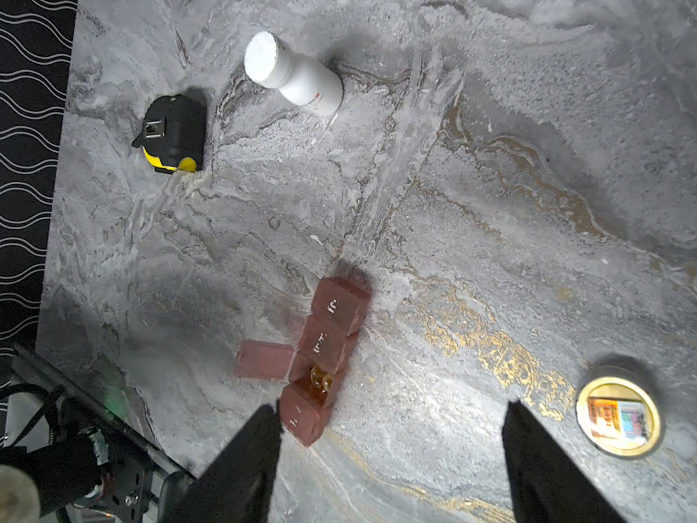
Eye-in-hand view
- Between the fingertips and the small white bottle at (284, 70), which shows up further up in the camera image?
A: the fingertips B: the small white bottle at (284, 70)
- B
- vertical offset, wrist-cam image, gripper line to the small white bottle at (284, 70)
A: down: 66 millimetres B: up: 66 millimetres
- B
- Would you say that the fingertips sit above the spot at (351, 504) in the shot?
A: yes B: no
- A
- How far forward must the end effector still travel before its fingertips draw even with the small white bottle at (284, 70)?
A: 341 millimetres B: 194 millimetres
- B
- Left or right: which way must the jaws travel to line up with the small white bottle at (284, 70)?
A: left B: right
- A
